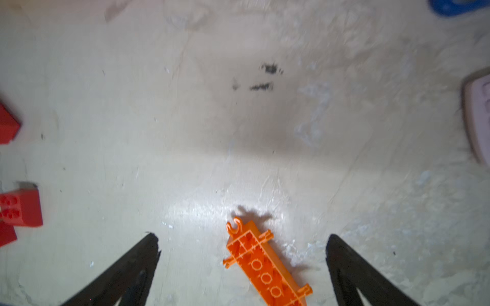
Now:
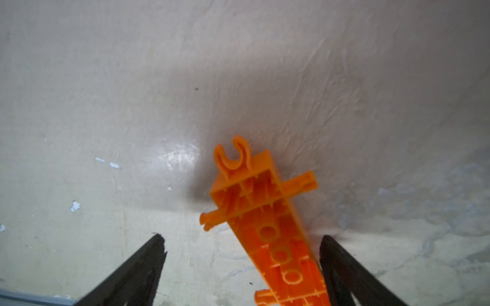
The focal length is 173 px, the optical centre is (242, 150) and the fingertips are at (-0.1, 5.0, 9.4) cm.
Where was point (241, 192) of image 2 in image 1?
[240, 244]
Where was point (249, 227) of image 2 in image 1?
[247, 263]
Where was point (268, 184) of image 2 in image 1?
[251, 238]
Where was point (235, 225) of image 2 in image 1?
[240, 263]
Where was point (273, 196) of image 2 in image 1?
[254, 244]
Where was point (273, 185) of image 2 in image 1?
[253, 238]
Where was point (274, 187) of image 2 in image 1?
[254, 240]
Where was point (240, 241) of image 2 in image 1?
[243, 271]
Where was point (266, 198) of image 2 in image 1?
[251, 246]
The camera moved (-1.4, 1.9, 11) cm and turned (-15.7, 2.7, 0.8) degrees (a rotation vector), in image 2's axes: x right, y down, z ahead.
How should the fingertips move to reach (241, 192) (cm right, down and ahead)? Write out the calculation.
Match in image 1: (240, 244)
Lens distortion: small
Corrected for the turn = (240, 244) rotated by (15.7, -2.7, -0.8) degrees = (233, 190)
Parallax in x = 233 - 241 = -8 px, too small to triangulate
Estimated depth ≈ 7.9 cm
Right of the camera = (x - centre x) × depth / focal length = (241 - 242) × 7.9 / 173 = 0.0 cm
Down from the camera = (y - centre y) × depth / focal length = (192 - 150) × 7.9 / 173 = 1.9 cm
Offset = (right, down, depth) - fingertips = (0.0, 1.9, 7.9) - (-0.1, 5.0, 9.4) = (0.1, -3.1, -1.5) cm
Between the fingers? no
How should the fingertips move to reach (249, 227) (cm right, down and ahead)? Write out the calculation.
Match in image 1: (247, 263)
Lens distortion: small, but non-square pixels can throw off triangulation
Estimated depth ≈ 8.1 cm
Right of the camera ≈ 0.4 cm
Down from the camera ≈ 3.4 cm
Offset = (right, down, depth) - fingertips = (0.4, 3.4, 8.1) - (-0.1, 5.0, 9.4) = (0.5, -1.6, -1.3) cm
Between the fingers? no
